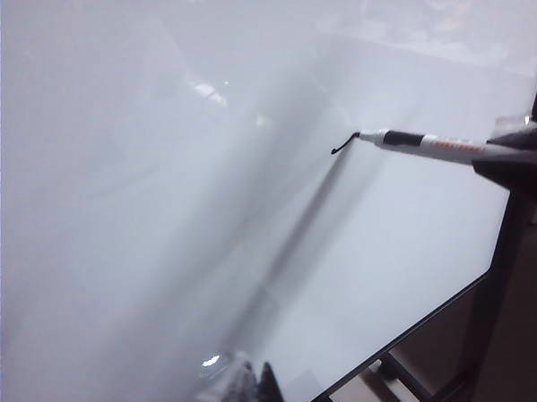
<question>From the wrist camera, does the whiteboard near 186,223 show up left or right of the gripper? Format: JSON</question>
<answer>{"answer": "left"}</answer>
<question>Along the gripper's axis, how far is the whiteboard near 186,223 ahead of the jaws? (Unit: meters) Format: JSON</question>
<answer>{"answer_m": 0.166}</answer>
